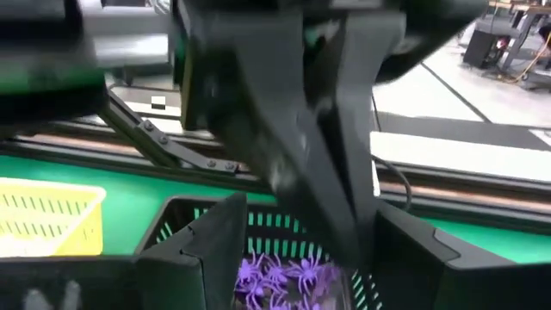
(1) Quick one: depth of the purple figurines located at (280, 277)?
(A) 202 millimeters
(B) 110 millimeters
(C) 60 millimeters
(D) 32 millimeters
Solution: (A)
(2) please estimate depth for point (89, 145)
(A) 328 millimeters
(B) 600 millimeters
Solution: (A)
(3) Check the photo: how much farther is point (475, 58) than point (287, 254)?
(A) 3185 millimeters
(B) 6797 millimeters
(C) 4653 millimeters
(D) 2180 millimeters
Solution: (A)
(4) How far away does point (308, 275) sit from the point where this was shot?
(A) 204 millimeters
(B) 334 millimeters
Solution: (A)
